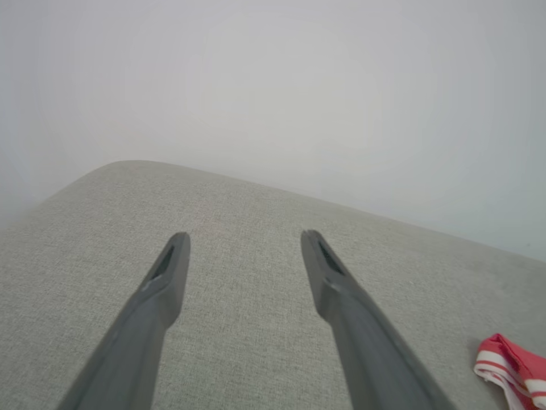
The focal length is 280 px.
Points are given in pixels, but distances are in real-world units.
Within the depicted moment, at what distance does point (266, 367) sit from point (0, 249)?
0.845ft

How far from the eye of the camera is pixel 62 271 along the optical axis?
0.23m

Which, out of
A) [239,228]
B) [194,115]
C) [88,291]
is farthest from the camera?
[194,115]

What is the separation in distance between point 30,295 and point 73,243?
63mm

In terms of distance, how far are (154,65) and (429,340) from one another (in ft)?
1.73

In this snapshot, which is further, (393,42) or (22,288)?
(393,42)

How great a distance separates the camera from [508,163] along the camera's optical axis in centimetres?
52.6

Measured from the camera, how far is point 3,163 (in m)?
0.52

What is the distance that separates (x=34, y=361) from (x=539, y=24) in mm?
704

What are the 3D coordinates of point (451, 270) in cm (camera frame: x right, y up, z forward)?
(20.2, -7.5, 33.4)

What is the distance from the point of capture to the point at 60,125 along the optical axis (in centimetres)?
49.5

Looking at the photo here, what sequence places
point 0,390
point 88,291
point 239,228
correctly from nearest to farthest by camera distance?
point 0,390 < point 88,291 < point 239,228

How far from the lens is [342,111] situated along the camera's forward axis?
0.48 m

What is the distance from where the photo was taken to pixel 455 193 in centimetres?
55.6

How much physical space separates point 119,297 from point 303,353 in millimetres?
154

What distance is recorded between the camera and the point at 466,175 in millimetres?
538

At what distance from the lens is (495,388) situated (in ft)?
0.75

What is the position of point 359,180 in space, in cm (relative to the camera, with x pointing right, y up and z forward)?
(16.1, 4.6, 54.2)

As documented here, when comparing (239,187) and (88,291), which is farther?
(239,187)

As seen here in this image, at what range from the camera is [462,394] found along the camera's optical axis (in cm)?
21.7

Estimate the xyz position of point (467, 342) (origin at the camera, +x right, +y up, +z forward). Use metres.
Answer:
(0.169, -0.120, 0.256)

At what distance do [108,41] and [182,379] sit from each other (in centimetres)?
51.2

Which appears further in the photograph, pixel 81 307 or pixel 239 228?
pixel 239 228
